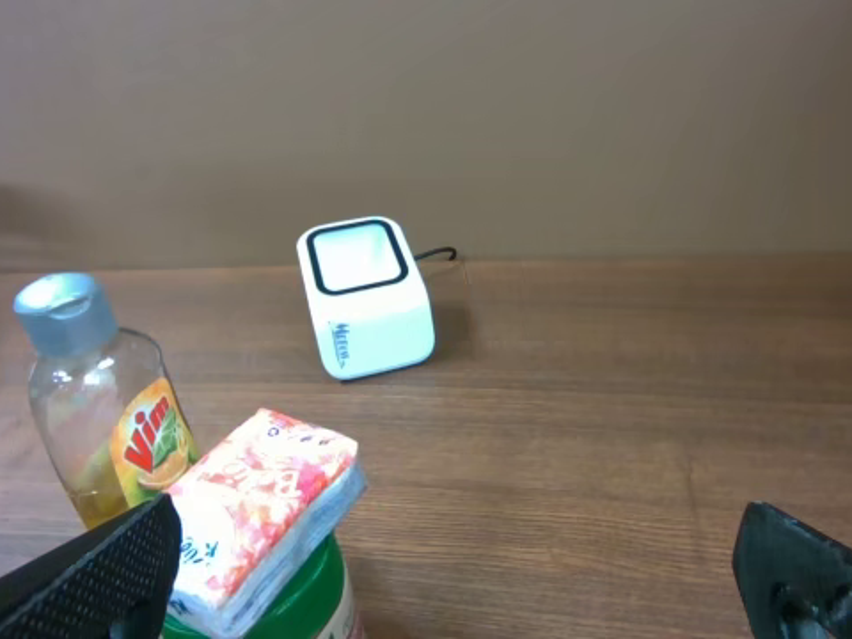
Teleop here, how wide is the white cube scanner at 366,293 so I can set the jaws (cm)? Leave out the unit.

8.7

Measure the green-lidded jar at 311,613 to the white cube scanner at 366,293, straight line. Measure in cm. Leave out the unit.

26.8

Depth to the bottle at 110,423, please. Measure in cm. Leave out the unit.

24.1

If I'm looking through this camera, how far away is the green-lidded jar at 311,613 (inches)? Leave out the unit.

7.6

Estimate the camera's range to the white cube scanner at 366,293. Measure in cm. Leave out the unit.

43.2

